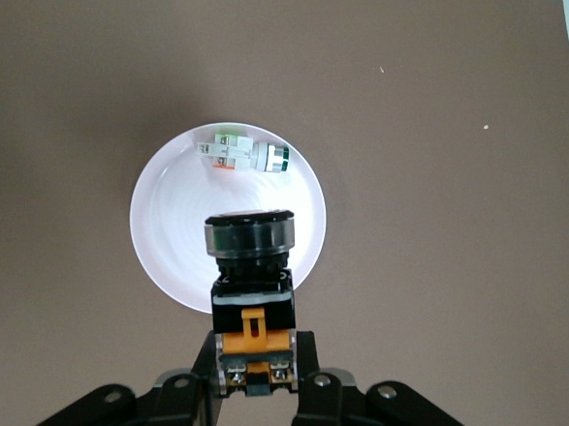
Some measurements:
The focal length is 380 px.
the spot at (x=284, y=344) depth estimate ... 13.4 centimetres
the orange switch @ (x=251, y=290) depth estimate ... 13.2 centimetres
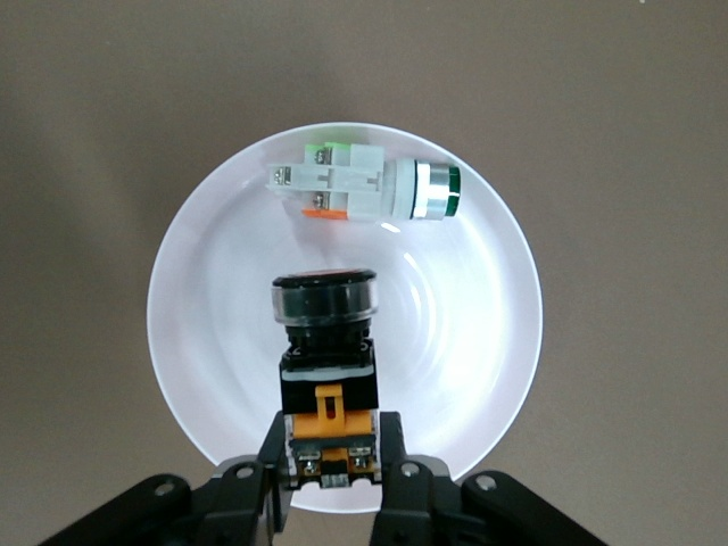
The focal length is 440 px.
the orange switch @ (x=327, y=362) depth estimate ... 13.2 centimetres
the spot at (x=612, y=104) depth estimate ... 21.6 centimetres
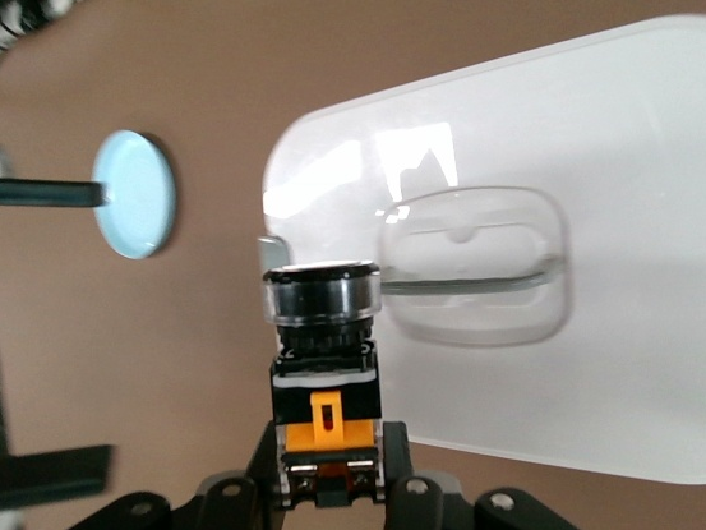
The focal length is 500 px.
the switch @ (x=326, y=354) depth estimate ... 13.4 centimetres
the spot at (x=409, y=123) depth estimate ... 31.1 centimetres
